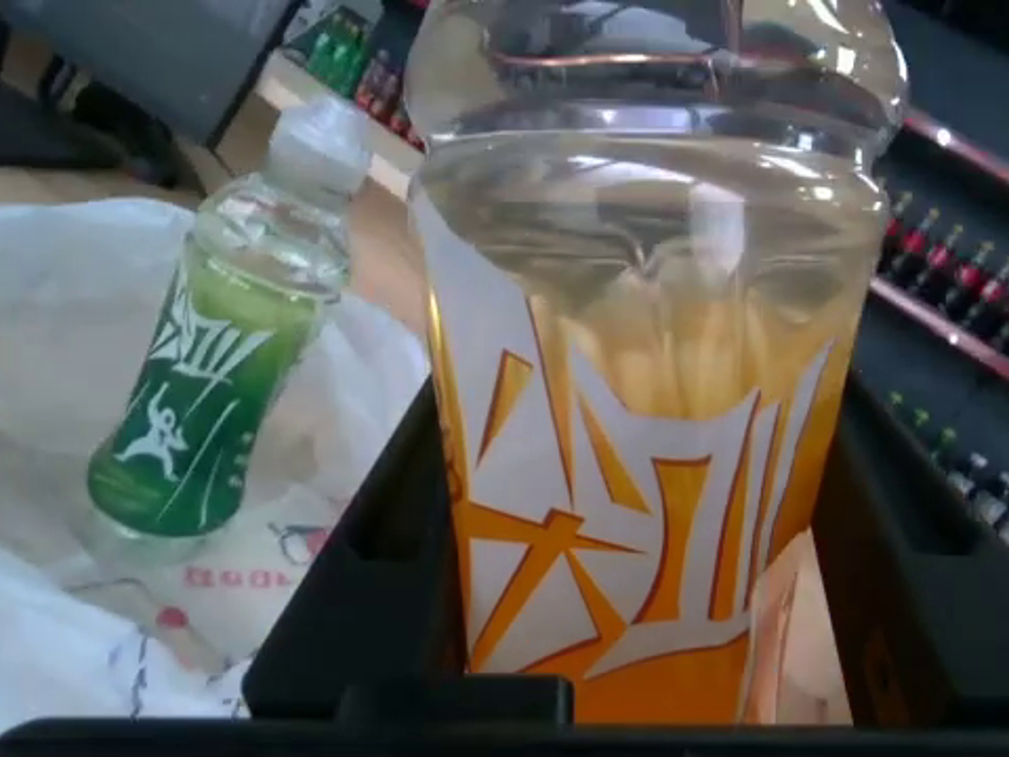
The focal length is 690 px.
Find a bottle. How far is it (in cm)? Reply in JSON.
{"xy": [263, 272], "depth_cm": 27.9}
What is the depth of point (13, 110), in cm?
63.9
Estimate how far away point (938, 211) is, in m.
1.914
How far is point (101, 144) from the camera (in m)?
0.679
